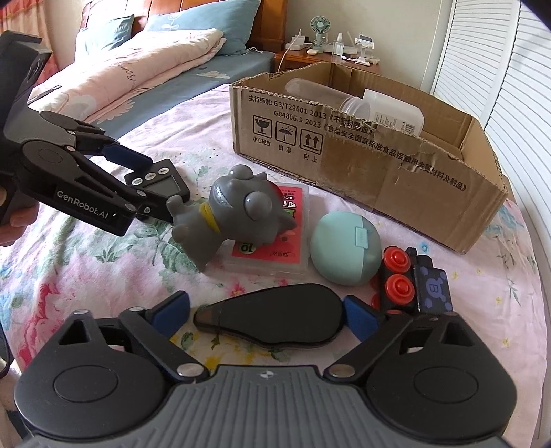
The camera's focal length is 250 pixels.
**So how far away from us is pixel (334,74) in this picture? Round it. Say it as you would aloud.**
Thirty-five centimetres

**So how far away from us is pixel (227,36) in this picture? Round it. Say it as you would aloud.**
Eighty-nine centimetres

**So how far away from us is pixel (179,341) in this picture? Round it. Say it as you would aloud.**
Fourteen centimetres

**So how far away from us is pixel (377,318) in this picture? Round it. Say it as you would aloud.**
Ten centimetres

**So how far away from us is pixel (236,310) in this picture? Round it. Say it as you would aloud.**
Thirteen centimetres

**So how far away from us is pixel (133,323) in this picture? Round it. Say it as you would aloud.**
Eight centimetres

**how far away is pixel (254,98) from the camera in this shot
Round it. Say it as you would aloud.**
Twenty centimetres

